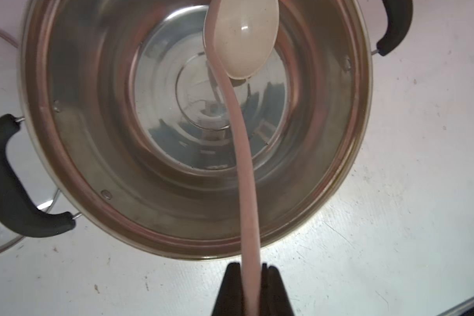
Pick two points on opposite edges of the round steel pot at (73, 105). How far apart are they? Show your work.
Physical size ≈ 26.4 cm
Edges: (21, 80), (372, 80)
Apparent size = 372 - 21 = 351 px
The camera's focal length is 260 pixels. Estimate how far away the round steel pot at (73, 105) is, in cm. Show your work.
Depth = focal length * physical size / apparent size = 260 * 26.4 / 351 = 19.6 cm
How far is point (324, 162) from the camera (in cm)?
24.4
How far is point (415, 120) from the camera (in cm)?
36.4
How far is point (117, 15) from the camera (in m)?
0.23
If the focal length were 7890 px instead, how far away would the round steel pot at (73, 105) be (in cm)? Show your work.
Depth = focal length * physical size / apparent size = 7890 * 26.4 / 351 = 593.4 cm
